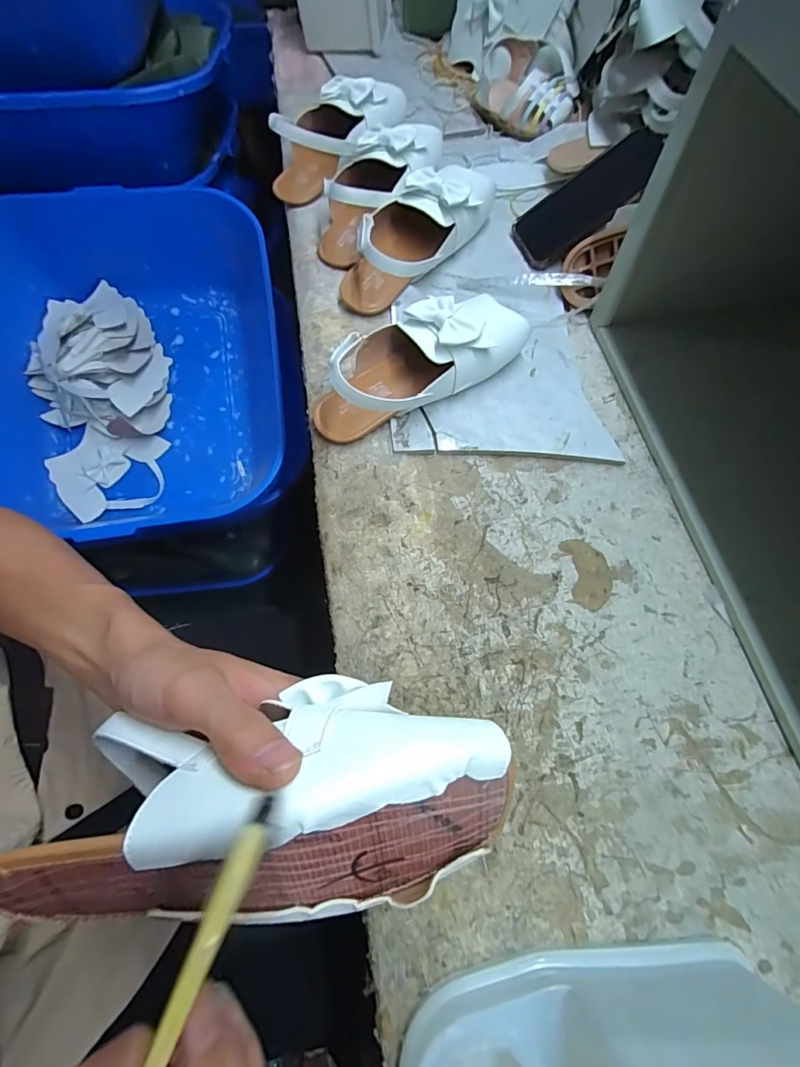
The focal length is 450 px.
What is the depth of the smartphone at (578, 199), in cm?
47.5
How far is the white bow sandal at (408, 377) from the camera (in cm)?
41.2
